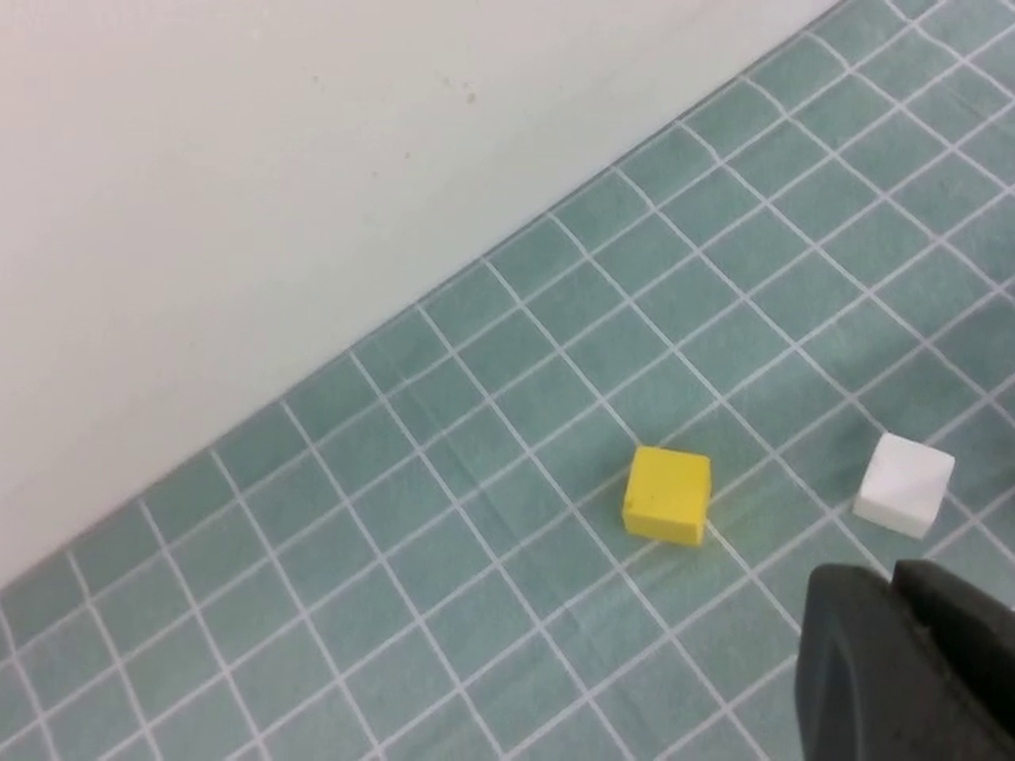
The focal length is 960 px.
> After turning the image a quarter turn clockwise, would the white cube at <907, 474> sit above or below the yellow cube at <668, 495>?
below
> If I exchange the positions of the yellow cube at <668, 495> and the white cube at <907, 474>, which way does the yellow cube at <668, 495> travel in this photo, right or left?
right
